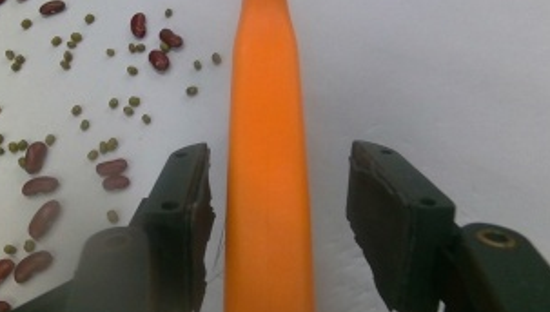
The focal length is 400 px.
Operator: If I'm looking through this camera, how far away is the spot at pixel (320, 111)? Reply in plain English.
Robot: Maybe 7.7 in.
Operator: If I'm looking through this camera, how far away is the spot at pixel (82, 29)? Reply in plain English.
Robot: Maybe 8.5 in.
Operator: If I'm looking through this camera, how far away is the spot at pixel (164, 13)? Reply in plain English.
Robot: Maybe 8.7 in.
